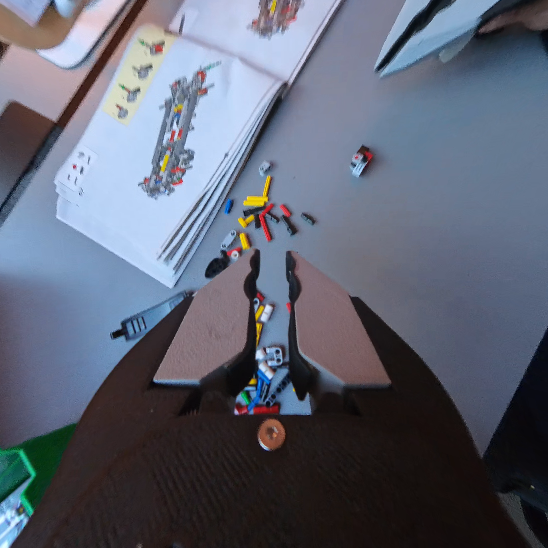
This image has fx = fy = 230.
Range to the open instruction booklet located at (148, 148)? 27.5 cm
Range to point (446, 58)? 21.0 cm
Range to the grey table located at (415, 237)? 22.5 cm
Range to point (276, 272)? 24.0 cm
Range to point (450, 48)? 19.9 cm
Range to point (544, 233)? 20.8 cm
